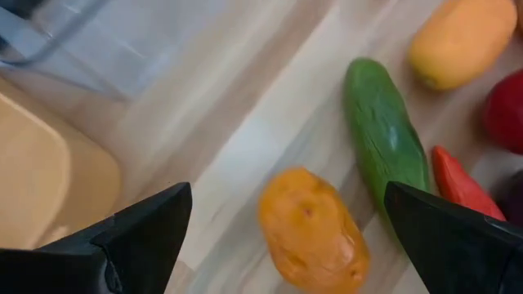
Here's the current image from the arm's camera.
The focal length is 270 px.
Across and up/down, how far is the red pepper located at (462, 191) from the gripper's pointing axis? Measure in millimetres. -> Shift 135 mm right and 39 mm down.
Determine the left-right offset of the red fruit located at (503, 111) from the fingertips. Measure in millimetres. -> About 152 mm right, I think.
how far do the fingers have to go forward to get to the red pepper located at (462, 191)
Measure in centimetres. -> Roughly 7.5 cm.
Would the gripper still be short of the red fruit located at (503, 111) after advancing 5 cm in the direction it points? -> Yep.
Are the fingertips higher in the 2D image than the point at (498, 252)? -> Yep.
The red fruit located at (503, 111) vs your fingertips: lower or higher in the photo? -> The red fruit located at (503, 111) is higher in the photo.
